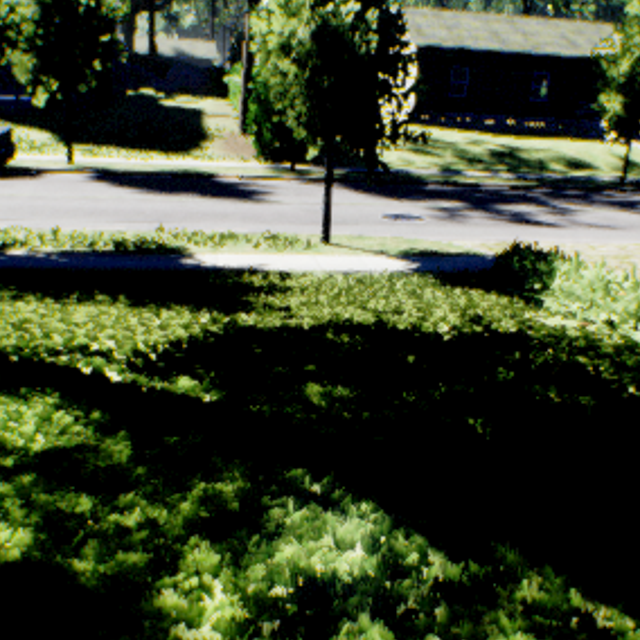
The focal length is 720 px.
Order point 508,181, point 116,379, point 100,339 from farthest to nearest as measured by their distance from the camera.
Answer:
point 508,181 > point 100,339 > point 116,379

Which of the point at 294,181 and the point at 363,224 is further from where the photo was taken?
the point at 294,181

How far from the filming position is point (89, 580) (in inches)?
115

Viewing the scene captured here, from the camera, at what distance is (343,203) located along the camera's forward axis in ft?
65.3

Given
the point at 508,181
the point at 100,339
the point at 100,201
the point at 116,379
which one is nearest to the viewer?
the point at 116,379

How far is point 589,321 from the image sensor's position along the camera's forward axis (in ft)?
30.6

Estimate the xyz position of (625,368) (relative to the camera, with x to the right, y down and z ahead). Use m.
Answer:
(2.65, 0.42, 6.05)

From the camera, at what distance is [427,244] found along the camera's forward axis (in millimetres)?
14936

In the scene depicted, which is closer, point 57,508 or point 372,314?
point 57,508

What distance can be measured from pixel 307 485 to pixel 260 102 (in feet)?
83.6

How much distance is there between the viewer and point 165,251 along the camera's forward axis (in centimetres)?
1335

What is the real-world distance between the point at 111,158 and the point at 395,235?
13.9 meters

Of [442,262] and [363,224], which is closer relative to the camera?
[442,262]

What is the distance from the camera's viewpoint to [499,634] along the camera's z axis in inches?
104

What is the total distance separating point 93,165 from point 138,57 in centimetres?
5158

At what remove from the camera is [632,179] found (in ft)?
94.0

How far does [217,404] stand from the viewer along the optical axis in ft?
16.4

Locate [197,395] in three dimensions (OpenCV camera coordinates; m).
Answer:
(-0.86, 0.55, 5.17)

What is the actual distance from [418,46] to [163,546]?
133 feet

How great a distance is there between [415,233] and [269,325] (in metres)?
9.09

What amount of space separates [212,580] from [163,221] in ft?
46.5

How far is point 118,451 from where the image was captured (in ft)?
13.7

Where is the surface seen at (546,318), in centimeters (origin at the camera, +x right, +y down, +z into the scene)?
(295, 0, 920)
